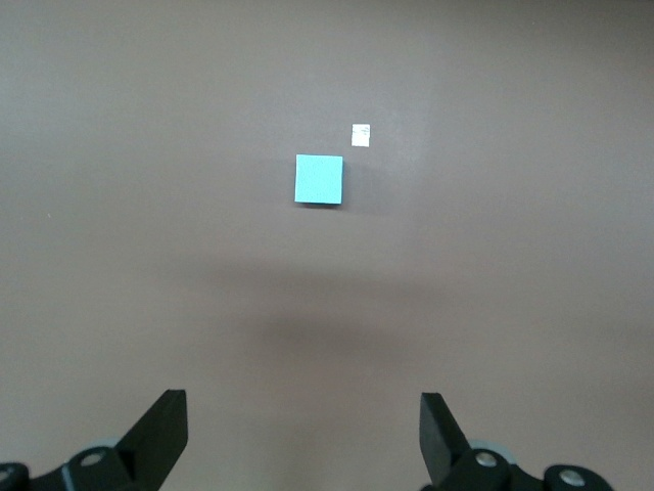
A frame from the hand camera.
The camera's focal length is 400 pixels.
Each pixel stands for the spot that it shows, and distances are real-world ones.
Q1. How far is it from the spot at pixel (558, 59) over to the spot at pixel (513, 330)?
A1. ~387 mm

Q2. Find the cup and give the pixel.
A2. I can't spot any cup.

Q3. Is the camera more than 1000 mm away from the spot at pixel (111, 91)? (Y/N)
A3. N

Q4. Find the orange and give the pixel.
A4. I can't spot any orange.

